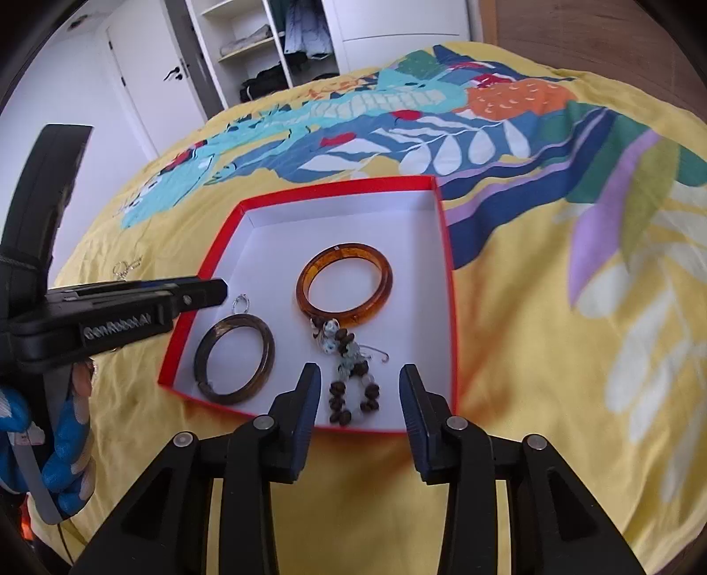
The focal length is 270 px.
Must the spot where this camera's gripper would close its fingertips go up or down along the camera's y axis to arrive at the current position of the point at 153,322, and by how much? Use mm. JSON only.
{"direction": "up", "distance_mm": 28}

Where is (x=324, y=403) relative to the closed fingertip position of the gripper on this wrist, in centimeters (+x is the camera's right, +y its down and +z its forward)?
(-2.4, 2.8, 3.6)

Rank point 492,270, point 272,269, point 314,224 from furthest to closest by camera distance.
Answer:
1. point 314,224
2. point 272,269
3. point 492,270

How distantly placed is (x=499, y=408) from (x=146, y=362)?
0.993ft

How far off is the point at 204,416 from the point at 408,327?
6.47 inches

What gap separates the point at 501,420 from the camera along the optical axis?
0.396 ft

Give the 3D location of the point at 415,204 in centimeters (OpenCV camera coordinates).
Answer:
(5.1, -9.1, 23.9)

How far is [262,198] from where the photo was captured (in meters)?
0.255

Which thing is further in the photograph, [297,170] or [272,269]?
[297,170]

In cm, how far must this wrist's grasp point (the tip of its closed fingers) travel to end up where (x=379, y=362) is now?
4.3

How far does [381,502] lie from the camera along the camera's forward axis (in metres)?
0.119

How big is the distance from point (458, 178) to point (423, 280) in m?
0.143

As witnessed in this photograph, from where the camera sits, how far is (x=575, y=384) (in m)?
0.122

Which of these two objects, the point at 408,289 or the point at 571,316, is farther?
the point at 408,289

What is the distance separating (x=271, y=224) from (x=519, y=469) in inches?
11.62

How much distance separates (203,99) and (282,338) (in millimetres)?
2014

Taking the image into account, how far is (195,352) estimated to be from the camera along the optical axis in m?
0.197

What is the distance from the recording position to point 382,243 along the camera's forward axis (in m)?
0.232

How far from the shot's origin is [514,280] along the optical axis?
172mm

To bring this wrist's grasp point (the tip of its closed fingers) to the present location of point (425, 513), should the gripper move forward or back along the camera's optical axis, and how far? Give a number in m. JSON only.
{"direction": "back", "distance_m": 0.018}

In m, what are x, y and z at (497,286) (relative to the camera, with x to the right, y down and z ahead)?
(0.097, -0.011, 0.174)

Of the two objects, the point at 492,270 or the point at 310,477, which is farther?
the point at 492,270

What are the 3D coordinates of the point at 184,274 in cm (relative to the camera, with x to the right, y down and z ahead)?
(-20.5, -3.3, 27.0)

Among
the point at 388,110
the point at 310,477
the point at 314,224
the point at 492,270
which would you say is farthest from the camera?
the point at 388,110

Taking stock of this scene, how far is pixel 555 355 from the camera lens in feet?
0.434

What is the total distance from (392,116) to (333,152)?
0.170 metres

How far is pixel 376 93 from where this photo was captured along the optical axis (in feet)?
1.782
